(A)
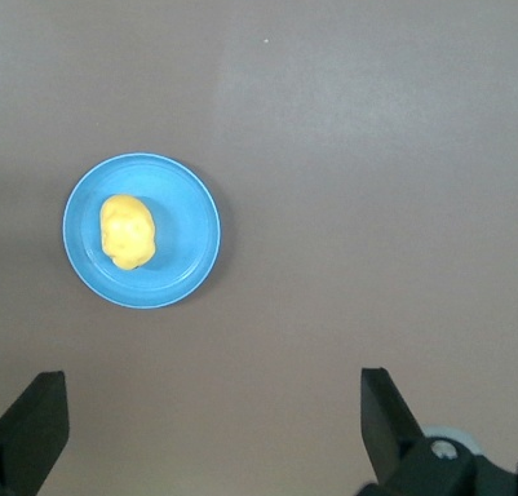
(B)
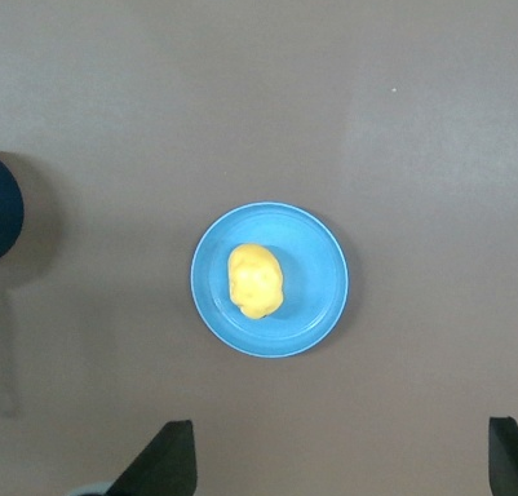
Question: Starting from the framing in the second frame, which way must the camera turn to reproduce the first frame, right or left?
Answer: Right

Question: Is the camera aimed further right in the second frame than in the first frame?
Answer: No

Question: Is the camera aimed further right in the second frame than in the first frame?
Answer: No

